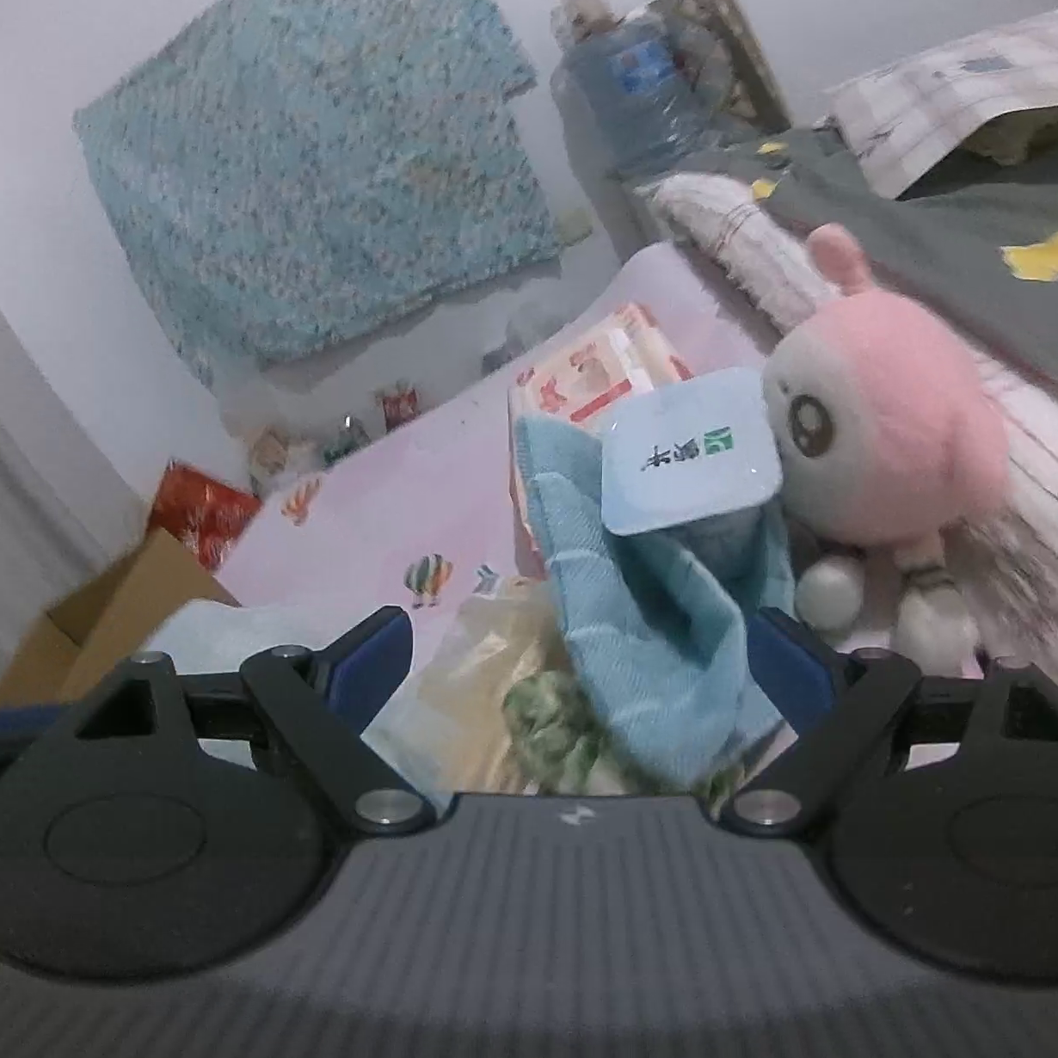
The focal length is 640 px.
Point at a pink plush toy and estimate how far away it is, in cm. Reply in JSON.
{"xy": [888, 425], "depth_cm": 17.2}
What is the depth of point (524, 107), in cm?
150.3
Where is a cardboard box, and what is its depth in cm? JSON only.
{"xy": [113, 614], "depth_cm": 33.7}
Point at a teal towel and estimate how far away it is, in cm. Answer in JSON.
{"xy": [655, 623], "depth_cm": 20.6}
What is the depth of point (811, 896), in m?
0.044
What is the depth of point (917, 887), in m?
0.042
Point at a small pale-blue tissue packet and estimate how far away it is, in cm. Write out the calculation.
Pixel: (690, 459)
Opposite edges: (602, 503), (779, 462)
Size in the image = √((779 - 602)² + (503 - 462)²) = 182 px
Actual size ≈ 6.3 cm
Depth = focal length · actual size / size in the image = 640 · 6.3 / 182 = 22.2 cm
